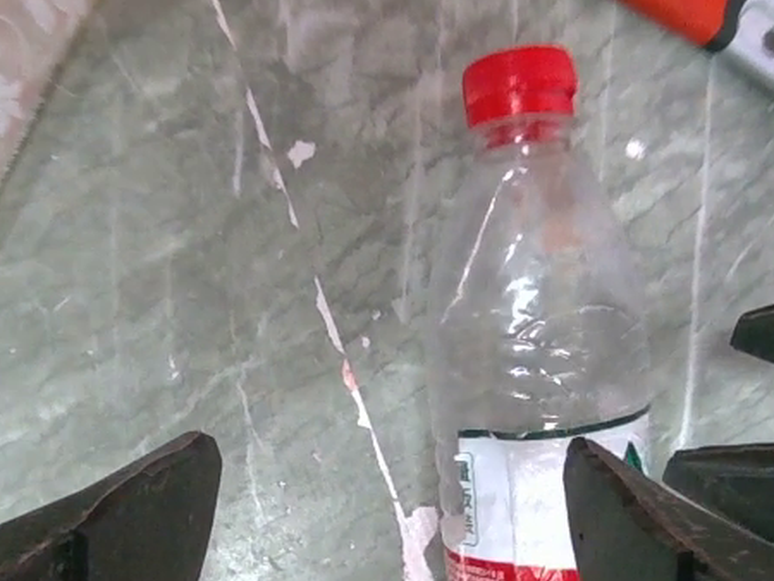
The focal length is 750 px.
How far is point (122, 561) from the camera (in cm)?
10.3
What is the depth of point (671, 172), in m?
0.254
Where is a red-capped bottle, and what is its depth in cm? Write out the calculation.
Location: (535, 315)
Opposite edges: (431, 394), (647, 377)
Size in pixels = √((647 − 431)² + (394 − 377)²) = 217 px
Real size ≈ 6.2 cm
Distance from the camera = focal length × real size / size in pixels = 750 × 6.2 / 217 = 21.4 cm
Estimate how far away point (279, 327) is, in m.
0.228
